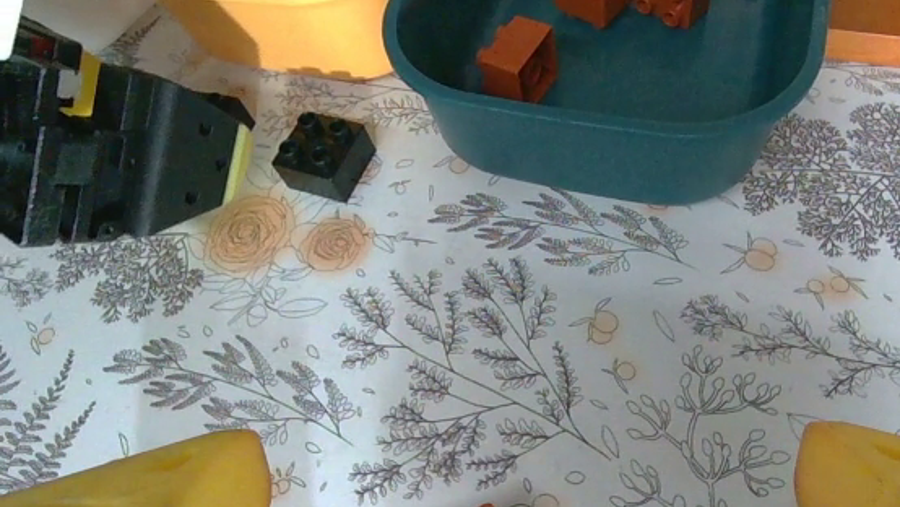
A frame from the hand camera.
Question: With a horizontal ruler's zero at the left edge of the photo, which has the smaller reading, the orange-brown lego seen at (517, 64) or the small black plastic cube brick seen at (327, 153)?
Answer: the small black plastic cube brick

Question: With a barrier placed midway between the orange-brown lego seen at (517, 64) and the small black plastic cube brick seen at (327, 153), which side of it in the image, left or right, would the arm reach to grab the orange-brown lego seen at (517, 64)?
Answer: right

